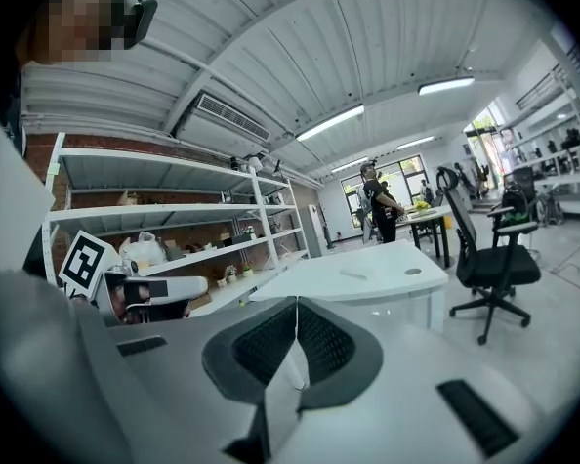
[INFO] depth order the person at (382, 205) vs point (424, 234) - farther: point (424, 234)
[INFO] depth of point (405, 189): 4.5 metres
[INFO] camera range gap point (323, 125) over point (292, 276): 1.2 metres
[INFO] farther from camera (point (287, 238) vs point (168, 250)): point (287, 238)
